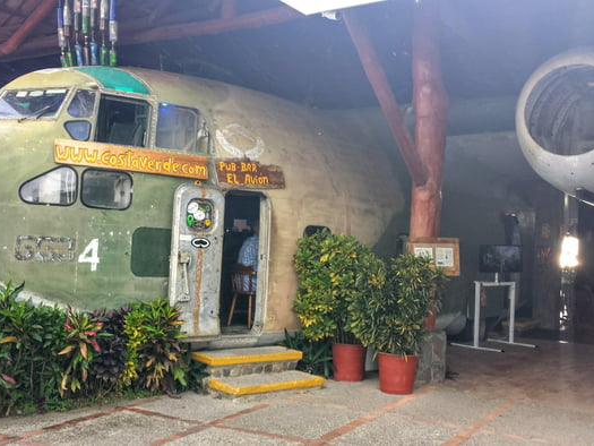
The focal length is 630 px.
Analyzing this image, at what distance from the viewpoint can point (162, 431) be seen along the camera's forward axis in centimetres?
593

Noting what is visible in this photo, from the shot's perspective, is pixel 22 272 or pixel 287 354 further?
pixel 287 354

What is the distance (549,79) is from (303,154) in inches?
132

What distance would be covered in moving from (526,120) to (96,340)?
223 inches

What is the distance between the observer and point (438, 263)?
8645 millimetres

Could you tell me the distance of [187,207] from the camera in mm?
7680

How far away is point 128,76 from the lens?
789cm

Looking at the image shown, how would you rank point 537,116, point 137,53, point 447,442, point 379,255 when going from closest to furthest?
point 447,442
point 537,116
point 379,255
point 137,53

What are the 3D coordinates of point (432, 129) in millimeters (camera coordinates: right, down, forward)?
(1869, -1290, 8783)

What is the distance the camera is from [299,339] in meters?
8.77

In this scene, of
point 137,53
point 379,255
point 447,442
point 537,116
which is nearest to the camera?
point 447,442

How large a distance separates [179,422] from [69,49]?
591 centimetres

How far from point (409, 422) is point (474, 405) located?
130 cm

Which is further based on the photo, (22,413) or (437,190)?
(437,190)

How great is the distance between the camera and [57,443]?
5.45m

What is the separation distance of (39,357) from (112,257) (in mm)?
1378

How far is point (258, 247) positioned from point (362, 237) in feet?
6.09

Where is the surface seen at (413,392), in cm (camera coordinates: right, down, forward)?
(150, 218, 819)

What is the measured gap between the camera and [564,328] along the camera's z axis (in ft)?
49.2

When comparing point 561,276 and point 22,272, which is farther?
point 561,276

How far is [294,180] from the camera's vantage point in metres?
8.82

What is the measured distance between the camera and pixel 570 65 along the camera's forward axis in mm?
7402

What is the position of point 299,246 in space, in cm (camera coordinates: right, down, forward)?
(3, 32, 876)
